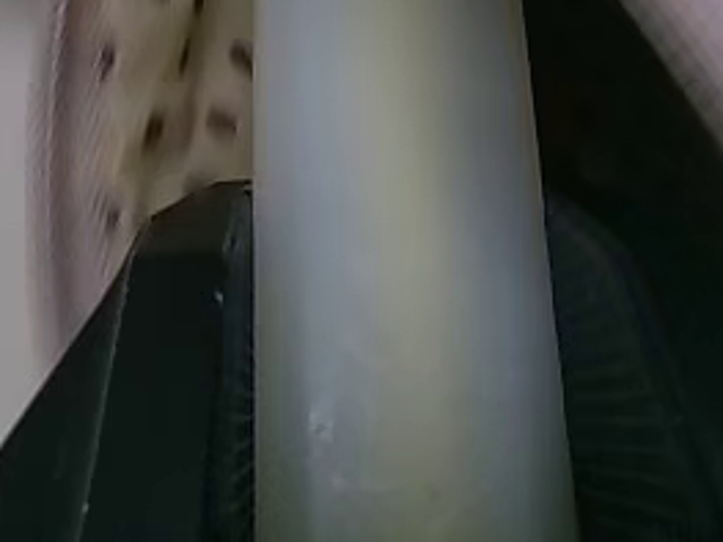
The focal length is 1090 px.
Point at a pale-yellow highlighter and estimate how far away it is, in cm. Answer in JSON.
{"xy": [394, 400], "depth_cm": 7.0}
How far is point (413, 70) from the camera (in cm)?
8.1
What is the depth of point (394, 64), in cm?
8.1
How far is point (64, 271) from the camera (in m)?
0.113
